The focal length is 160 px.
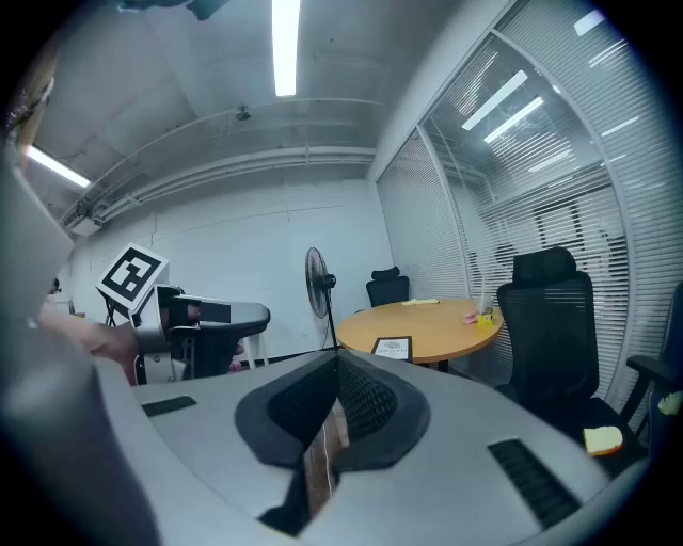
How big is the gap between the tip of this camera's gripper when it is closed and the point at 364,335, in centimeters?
76.1

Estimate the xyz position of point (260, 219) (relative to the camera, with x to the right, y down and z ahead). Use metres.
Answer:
(-1.184, -0.745, 2.186)

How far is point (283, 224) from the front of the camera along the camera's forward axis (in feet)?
7.324

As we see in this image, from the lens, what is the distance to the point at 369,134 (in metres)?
2.058

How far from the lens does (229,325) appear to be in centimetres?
14.6

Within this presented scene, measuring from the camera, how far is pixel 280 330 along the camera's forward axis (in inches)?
82.36

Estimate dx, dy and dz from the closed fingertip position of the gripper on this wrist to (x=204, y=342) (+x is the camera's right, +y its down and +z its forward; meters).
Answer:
(-0.136, 0.024, 0.024)

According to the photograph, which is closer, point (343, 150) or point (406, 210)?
point (406, 210)

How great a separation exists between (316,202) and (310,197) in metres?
0.123

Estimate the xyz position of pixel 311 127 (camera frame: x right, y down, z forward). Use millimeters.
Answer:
(-495, -2342, 2128)

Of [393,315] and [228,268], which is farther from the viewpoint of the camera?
[228,268]

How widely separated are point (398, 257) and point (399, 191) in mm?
838

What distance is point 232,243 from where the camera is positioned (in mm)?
2086

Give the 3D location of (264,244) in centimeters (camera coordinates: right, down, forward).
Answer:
(-109.9, -35.4, 216.3)

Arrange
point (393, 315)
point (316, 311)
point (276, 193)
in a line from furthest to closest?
point (276, 193) → point (316, 311) → point (393, 315)

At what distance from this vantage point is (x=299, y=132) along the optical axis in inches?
84.31

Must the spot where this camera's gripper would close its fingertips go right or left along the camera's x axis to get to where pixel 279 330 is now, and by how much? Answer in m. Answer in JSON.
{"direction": "left", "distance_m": 0.857}

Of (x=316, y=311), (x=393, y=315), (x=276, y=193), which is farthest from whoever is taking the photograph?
(x=276, y=193)

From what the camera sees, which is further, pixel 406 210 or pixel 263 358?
pixel 263 358

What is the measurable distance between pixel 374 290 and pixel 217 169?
2663 mm

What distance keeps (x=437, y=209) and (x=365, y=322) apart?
1.175m

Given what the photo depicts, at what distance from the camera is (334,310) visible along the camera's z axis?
2.207 m

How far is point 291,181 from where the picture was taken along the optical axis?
2318 millimetres

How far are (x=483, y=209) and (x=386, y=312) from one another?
103.6 cm

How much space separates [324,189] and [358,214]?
0.669 meters

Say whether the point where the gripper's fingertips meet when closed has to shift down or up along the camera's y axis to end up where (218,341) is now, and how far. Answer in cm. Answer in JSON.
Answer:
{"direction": "down", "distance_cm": 2.5}

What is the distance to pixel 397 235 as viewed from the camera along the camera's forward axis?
200.6 cm
